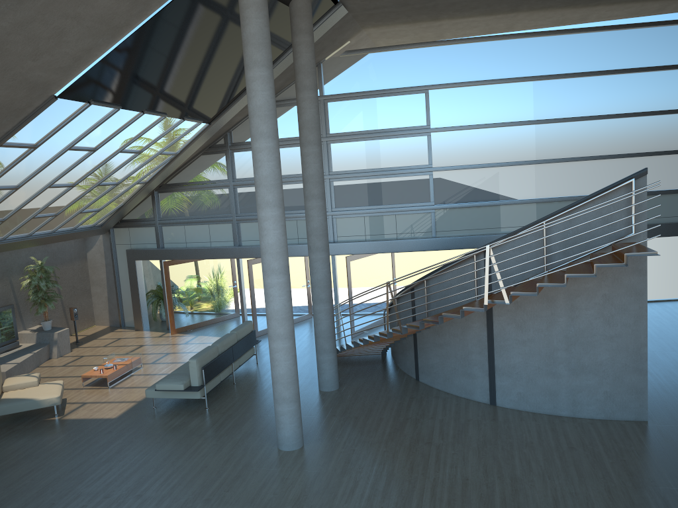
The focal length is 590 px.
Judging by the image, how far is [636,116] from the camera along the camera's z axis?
13172 mm

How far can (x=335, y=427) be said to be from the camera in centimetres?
903

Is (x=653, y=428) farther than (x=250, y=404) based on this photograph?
No

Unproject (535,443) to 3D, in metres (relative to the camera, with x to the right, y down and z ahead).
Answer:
(2.70, 2.60, 8.06)

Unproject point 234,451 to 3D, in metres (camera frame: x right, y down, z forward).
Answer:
(-1.51, 2.85, 8.47)

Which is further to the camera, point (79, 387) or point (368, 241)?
point (368, 241)

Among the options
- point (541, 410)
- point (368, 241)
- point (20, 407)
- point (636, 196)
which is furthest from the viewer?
point (368, 241)

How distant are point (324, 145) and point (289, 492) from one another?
874 cm

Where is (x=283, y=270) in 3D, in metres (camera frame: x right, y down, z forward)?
(-0.77, 0.23, 8.07)

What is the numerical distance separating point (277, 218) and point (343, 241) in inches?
247

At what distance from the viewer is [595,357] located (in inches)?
337

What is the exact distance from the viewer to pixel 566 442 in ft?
26.4

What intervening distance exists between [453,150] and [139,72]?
7.28 meters

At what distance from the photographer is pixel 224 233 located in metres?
15.1

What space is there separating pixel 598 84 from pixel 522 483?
31.6ft

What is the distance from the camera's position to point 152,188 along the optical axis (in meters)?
15.2

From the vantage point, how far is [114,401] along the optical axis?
10.8m

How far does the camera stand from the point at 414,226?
13916mm

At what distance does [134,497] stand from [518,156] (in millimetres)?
10454

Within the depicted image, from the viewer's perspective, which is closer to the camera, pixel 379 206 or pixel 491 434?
pixel 491 434

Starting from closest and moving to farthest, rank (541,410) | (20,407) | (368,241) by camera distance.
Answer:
1. (541,410)
2. (20,407)
3. (368,241)

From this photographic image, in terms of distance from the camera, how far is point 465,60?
1329 cm

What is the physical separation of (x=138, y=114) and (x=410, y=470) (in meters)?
7.57
